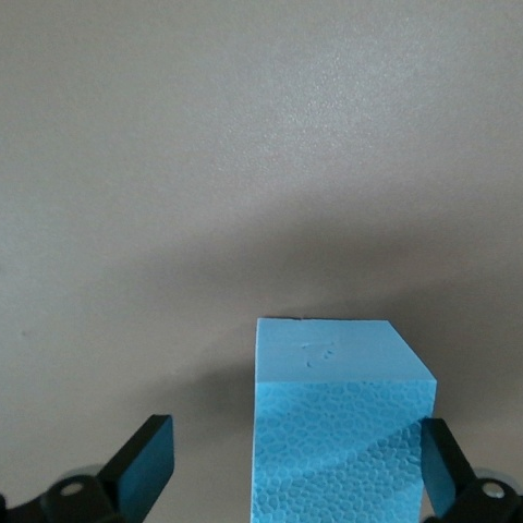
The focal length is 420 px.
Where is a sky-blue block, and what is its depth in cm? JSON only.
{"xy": [347, 392], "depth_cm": 13.9}
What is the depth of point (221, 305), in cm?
19.1
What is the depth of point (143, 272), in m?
0.188
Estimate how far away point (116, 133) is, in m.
0.176
